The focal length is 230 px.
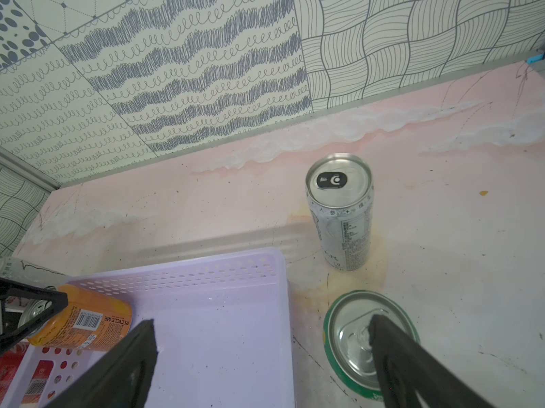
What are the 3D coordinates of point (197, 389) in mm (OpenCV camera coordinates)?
(-91, 208, 275)

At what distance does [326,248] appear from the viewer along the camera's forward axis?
0.842 ft

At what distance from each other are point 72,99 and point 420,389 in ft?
2.191

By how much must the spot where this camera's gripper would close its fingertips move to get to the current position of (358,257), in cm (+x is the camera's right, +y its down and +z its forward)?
(10.0, 0.7, 16.7)

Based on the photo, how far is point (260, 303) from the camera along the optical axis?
30.5 cm

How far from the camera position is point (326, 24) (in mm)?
372

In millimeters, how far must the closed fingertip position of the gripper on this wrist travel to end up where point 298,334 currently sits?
207

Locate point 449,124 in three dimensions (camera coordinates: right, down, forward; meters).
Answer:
(0.272, -0.116, 0.367)

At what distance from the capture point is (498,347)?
0.226 m

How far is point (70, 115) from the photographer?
1.624 ft

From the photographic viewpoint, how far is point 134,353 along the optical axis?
0.257 feet

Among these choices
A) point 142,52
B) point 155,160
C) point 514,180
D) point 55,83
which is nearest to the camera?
point 514,180

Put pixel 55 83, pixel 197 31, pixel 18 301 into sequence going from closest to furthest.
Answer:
pixel 18 301, pixel 197 31, pixel 55 83

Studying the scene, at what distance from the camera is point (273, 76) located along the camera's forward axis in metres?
0.436

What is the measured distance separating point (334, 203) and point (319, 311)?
15.4 cm

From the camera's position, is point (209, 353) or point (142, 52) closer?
point (209, 353)

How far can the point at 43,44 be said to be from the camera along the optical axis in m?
0.382

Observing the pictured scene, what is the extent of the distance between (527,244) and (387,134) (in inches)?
8.48

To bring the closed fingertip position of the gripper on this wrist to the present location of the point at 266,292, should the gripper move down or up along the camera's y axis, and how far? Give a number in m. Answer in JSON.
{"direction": "down", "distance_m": 0.062}

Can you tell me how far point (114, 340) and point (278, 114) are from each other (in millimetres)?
471

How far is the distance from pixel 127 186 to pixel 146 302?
30.8 centimetres

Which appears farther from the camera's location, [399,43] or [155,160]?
[155,160]

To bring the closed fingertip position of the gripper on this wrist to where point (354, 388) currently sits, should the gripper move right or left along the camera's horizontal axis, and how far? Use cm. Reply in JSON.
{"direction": "right", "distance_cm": 5.8}

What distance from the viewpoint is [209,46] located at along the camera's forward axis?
39.1 cm

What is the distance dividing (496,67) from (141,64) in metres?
0.626

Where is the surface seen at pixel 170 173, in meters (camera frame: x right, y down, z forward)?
(-0.239, -0.067, 0.520)

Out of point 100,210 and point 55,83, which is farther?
point 100,210
